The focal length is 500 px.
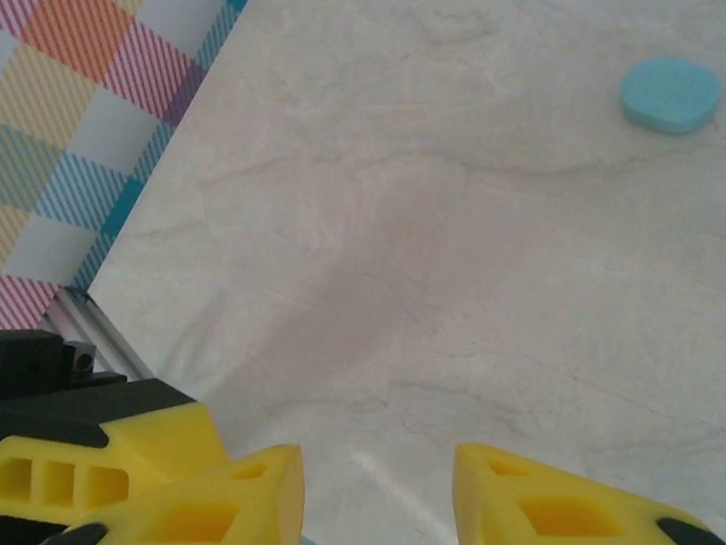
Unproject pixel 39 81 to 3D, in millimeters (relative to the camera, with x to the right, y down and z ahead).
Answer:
(-349, -206, 538)

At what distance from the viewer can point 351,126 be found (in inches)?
18.93

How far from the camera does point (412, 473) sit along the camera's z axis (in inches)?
14.93

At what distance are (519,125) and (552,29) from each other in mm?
83

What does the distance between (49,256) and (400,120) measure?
48.9cm

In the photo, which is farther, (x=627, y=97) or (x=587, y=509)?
(x=627, y=97)

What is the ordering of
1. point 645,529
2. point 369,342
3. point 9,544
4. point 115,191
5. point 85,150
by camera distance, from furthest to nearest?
1. point 115,191
2. point 85,150
3. point 369,342
4. point 9,544
5. point 645,529

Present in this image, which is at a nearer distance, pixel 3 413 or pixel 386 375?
pixel 3 413

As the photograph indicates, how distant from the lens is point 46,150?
576 mm

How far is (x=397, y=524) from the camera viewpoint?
0.377 meters

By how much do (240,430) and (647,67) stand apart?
447 millimetres

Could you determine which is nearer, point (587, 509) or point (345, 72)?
point (587, 509)

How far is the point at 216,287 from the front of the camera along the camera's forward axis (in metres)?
0.525

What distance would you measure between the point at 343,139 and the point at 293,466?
1.414ft

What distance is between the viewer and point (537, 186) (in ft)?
1.244

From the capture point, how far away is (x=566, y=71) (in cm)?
38.7

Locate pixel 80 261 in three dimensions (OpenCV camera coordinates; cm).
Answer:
(-38.3, -1.4, 67.1)

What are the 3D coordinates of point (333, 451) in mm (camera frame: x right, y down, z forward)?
(-25, 151, 417)

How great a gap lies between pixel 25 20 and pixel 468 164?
0.469 m

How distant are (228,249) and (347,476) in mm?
262

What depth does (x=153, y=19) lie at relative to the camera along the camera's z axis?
59.0cm

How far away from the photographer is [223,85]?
0.588 meters

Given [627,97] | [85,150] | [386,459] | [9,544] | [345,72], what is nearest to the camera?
[9,544]
